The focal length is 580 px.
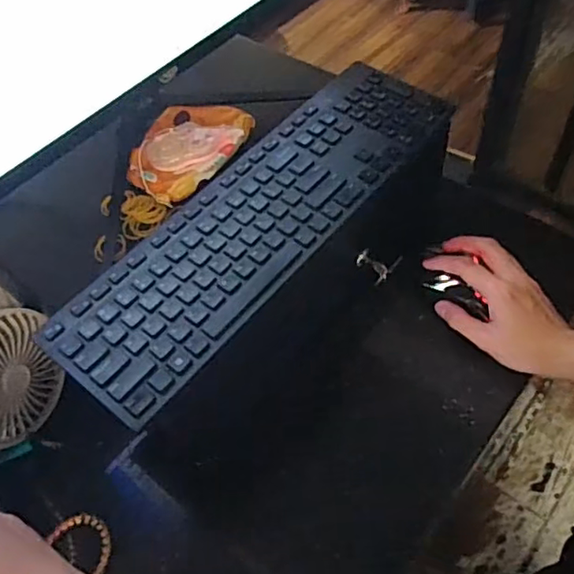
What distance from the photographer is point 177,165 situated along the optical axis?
565 mm

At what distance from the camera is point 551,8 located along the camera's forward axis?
136.1 cm

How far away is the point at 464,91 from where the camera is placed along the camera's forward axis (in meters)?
2.363

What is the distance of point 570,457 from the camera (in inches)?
53.46

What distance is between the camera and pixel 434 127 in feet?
1.908

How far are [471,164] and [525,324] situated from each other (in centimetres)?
139.7

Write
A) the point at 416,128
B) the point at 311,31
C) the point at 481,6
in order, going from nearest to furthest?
the point at 416,128, the point at 481,6, the point at 311,31

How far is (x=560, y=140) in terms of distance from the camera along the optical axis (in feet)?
4.987

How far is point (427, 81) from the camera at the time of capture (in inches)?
93.13

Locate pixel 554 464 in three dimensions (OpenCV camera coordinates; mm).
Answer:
(617, 410, 1346)

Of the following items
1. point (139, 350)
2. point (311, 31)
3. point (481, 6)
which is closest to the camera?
point (139, 350)

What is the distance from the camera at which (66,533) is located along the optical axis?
487mm

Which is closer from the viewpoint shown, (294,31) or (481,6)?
(481,6)

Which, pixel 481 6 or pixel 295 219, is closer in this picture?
pixel 295 219

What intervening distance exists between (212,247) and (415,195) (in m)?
0.233

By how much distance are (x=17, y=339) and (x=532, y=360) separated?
0.465 m

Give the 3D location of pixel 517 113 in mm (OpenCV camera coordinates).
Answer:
(622, -467, 1575)

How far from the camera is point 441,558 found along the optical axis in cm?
120.6

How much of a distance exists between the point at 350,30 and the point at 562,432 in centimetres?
194.0

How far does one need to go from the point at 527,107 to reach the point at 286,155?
3.985 feet

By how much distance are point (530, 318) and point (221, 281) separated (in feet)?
0.919

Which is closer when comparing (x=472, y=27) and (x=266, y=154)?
(x=266, y=154)

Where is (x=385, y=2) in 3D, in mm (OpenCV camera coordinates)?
(423, -1224, 2513)
